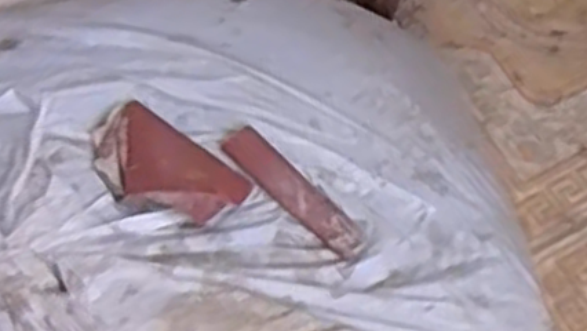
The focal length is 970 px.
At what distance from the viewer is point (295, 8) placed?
0.653m

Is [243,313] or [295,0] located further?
[295,0]

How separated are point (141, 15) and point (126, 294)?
0.644 feet

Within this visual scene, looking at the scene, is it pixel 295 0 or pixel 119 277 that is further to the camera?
pixel 295 0

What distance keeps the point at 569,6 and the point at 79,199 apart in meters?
0.429

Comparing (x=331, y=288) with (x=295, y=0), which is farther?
(x=295, y=0)

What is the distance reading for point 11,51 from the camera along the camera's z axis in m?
0.622

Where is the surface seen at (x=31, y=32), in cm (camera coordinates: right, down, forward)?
(-16.9, -8.6, 63.1)

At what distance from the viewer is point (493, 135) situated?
2.376ft

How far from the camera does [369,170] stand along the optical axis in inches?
22.77

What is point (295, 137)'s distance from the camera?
586mm

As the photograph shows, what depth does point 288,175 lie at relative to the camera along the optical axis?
0.573 m

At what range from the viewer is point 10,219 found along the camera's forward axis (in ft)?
1.839

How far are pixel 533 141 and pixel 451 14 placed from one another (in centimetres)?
12.5

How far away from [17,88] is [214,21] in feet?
0.440

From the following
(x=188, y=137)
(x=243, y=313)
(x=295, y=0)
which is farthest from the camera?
(x=295, y=0)

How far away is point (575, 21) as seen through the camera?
30.11 inches

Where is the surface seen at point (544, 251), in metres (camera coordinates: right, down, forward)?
(0.178, 0.061, 0.678)

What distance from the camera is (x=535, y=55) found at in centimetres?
75.1

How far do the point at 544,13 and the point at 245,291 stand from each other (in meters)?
0.374

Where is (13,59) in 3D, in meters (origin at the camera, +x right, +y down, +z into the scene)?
(-0.176, -0.066, 0.614)

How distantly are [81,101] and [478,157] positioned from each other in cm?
24.6

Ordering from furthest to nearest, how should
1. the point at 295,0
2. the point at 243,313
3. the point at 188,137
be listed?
1. the point at 295,0
2. the point at 188,137
3. the point at 243,313
